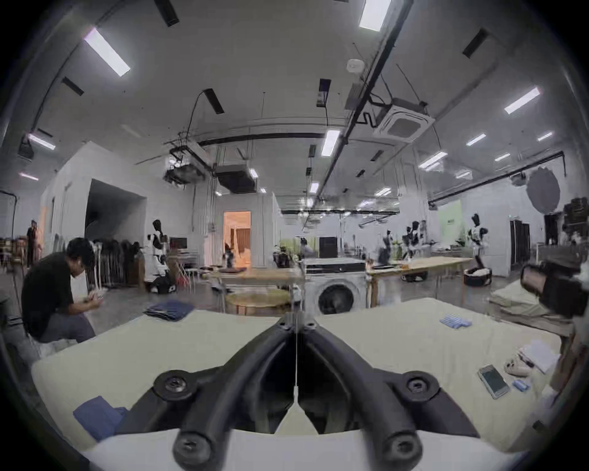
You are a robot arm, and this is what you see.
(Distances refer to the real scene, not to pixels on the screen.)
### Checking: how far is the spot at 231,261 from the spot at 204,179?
Approx. 3.80 meters.

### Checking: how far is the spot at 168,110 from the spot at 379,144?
Approx. 8.27 meters.

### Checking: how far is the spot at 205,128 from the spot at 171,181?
Approx. 2.31 meters.

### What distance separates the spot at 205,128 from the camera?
Approx. 5.07 meters.

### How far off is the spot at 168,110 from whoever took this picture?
Approx. 3.69 meters.

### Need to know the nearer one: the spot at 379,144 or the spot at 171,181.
The spot at 171,181.

